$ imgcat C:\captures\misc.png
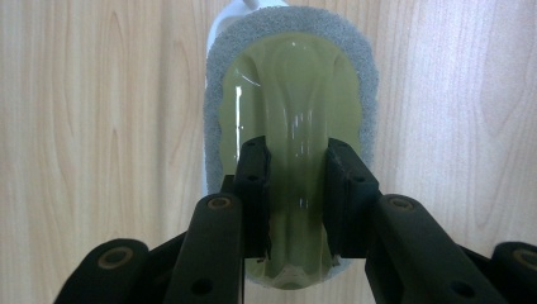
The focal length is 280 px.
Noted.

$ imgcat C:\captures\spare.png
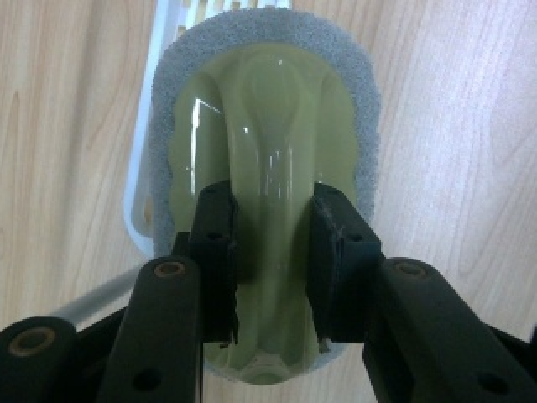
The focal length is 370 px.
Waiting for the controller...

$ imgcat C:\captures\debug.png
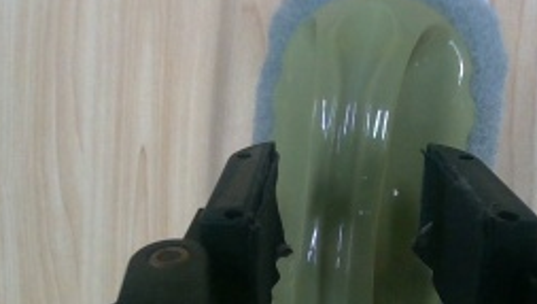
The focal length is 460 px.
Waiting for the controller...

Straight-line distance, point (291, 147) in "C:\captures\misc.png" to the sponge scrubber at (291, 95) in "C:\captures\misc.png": 0.02 meters.
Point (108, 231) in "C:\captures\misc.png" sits 0.25 meters from the camera.
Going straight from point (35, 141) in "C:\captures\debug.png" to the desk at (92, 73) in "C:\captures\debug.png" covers 0.06 meters.
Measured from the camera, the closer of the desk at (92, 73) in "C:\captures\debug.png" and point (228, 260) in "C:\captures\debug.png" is point (228, 260) in "C:\captures\debug.png".
